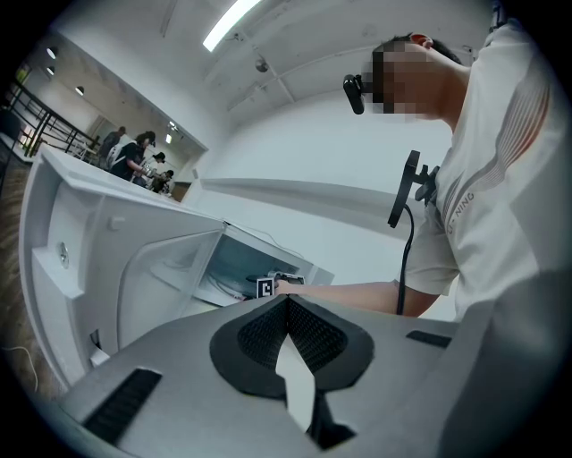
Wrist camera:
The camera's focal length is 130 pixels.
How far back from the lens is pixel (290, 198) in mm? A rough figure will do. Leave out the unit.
1107
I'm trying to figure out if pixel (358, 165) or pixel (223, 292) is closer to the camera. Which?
pixel (223, 292)
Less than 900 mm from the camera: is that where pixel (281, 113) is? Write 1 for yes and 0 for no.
0
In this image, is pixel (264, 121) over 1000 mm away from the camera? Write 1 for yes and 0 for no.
1
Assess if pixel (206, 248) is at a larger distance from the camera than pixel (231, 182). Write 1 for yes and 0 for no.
0
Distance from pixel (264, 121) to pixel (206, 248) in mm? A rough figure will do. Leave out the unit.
2454
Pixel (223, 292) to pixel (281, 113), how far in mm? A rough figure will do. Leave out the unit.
2365
